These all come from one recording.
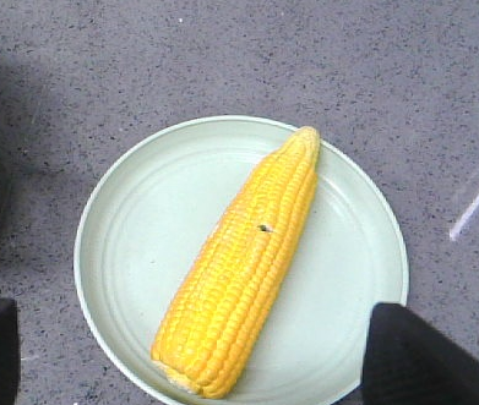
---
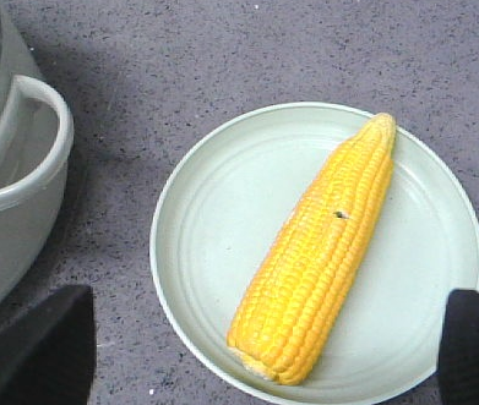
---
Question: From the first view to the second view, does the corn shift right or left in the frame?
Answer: Right

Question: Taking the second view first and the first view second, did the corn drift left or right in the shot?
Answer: Left

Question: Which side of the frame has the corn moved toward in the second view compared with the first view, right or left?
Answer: Right

